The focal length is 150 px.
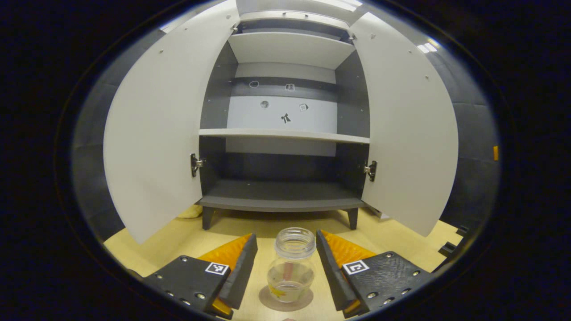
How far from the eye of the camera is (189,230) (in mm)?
366

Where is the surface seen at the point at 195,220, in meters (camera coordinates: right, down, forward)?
(-0.346, 0.257, 0.430)

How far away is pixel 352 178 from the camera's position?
1.526ft

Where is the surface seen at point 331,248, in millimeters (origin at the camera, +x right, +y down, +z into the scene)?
(42, 88, 101)

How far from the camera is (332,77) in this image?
1.883 ft

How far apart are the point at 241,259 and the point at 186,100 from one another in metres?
0.355

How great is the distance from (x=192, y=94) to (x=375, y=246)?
0.759 meters

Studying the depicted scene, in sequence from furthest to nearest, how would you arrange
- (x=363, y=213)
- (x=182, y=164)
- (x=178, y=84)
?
1. (x=363, y=213)
2. (x=182, y=164)
3. (x=178, y=84)

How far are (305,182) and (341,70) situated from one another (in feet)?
2.037

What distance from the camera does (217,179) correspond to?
0.504 meters

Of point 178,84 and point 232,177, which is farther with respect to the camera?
point 232,177

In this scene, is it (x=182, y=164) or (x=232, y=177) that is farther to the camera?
(x=232, y=177)

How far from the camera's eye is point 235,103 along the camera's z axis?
22.05 inches

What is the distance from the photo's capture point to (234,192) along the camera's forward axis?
44.1cm

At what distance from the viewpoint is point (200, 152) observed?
1.176ft

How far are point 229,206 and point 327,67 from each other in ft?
2.665

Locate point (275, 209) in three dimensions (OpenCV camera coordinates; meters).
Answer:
(-0.023, 0.146, 0.366)

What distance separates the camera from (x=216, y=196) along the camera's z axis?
394 mm

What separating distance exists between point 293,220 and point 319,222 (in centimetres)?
10.5

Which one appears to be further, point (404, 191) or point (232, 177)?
point (232, 177)

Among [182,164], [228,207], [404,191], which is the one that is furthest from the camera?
[228,207]

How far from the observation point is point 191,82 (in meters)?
0.238

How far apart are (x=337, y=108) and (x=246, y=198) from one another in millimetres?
593
